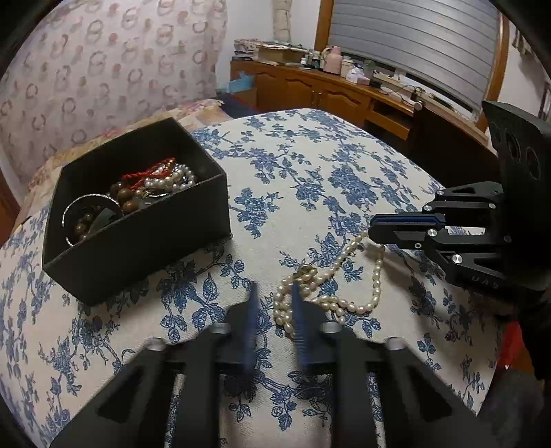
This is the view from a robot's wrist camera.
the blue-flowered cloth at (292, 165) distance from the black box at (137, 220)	18 centimeters
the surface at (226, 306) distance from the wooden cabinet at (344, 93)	140 centimeters
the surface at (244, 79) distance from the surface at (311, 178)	181 centimeters
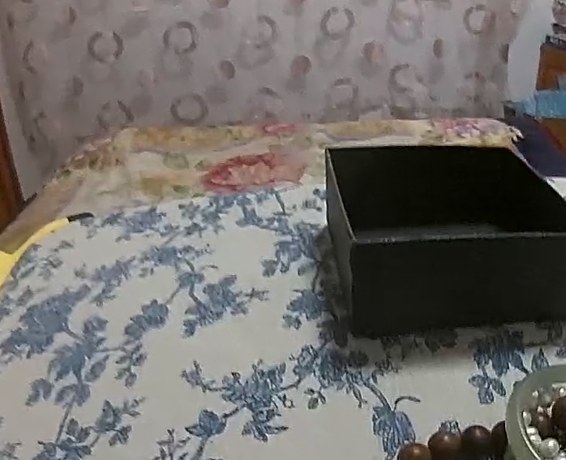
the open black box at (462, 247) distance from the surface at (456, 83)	214 centimeters
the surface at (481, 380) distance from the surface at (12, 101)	235 centimeters
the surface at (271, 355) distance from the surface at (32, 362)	15 centimeters
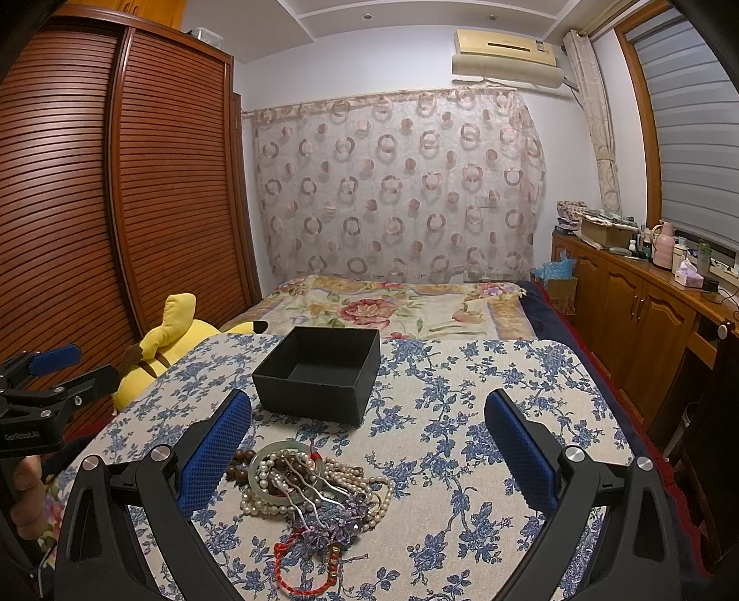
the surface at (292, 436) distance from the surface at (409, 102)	227 centimeters
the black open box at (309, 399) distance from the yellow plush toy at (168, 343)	59 centimeters
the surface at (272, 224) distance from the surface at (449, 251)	146 centimeters
